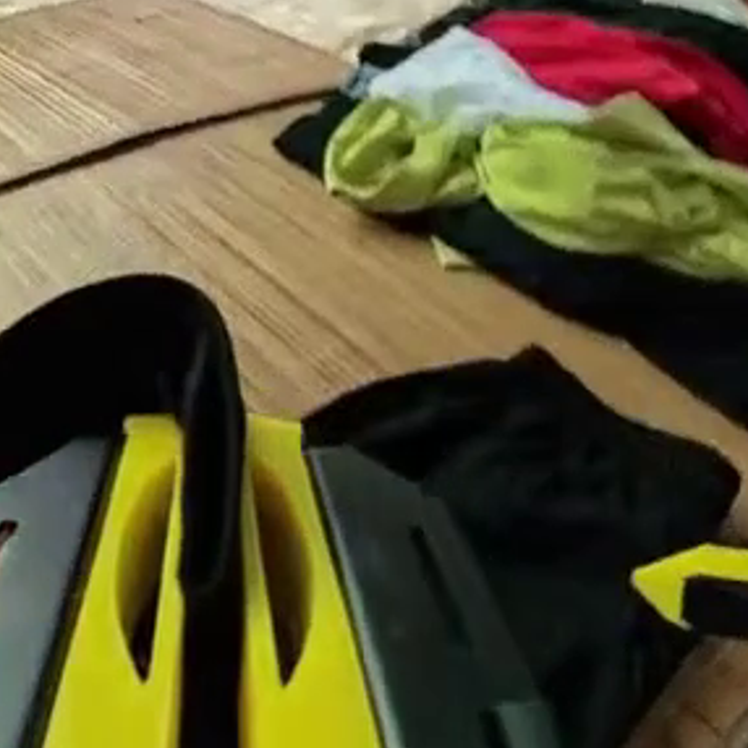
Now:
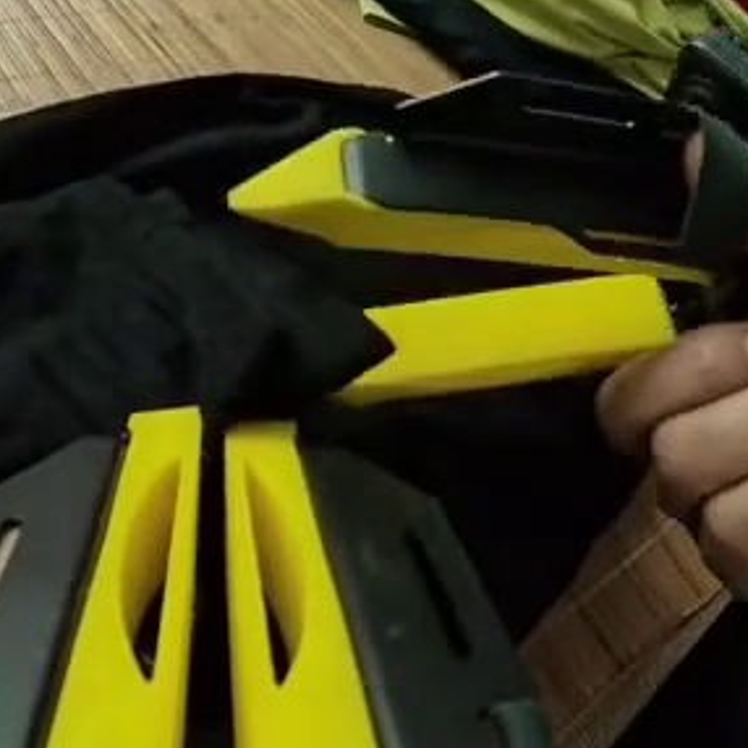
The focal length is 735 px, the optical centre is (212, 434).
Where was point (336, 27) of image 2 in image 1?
[428, 288]
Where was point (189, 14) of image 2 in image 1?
[319, 312]
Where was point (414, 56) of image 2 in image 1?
[491, 291]
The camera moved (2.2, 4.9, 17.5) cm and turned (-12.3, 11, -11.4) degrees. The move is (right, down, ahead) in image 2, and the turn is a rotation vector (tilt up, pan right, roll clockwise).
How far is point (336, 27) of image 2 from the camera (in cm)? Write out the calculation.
Same point in image 1: (428, 288)
Lens distortion: too large to triangulate
Depth ≈ 50.3 cm
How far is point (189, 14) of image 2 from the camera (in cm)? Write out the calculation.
Same point in image 1: (319, 312)
Lens distortion: too large to triangulate
Depth ≈ 46.1 cm
